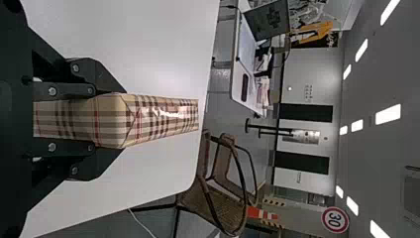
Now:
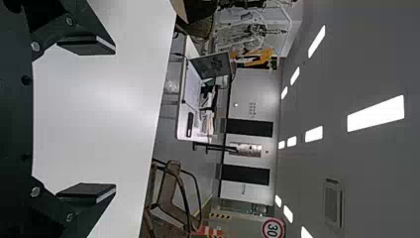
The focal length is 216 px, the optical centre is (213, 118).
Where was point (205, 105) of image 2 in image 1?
[260, 69]
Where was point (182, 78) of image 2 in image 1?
[236, 34]
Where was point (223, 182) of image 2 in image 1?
[276, 170]
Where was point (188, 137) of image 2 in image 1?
[243, 101]
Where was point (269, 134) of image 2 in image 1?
[329, 119]
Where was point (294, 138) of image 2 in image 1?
[360, 121]
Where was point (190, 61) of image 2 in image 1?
[244, 15]
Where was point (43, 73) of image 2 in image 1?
out of view
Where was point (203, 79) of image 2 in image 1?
[257, 41]
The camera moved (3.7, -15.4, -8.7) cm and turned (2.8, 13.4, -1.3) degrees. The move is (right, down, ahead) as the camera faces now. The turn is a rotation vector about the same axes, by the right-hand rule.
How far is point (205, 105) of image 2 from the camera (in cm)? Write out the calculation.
Match in image 1: (260, 69)
Lens distortion: small
Corrected for the turn = (260, 69) rotated by (-2.8, -13.4, 1.3) degrees = (209, 81)
Parallax in y = 81 - 105 = -24 px
Pixels from centre = 81 - 118 = -37 px
Depth = (focal length × move down - pixels from centre × move ahead) / parallax = (216 × (-15.4) - (-37) × (-8.7)) / (-24) = (-3326.4 - 321.9) / (-24) = -3648.3 / (-24) = 152.0 cm
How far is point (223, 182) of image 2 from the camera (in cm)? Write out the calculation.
Match in image 1: (276, 170)
Lens distortion: small
Corrected for the turn = (276, 170) rotated by (-2.8, -13.4, 1.3) degrees = (223, 180)
Parallax in y = 180 - 182 = -2 px, too small to triangulate
Estimated depth ≈ 955.8 cm
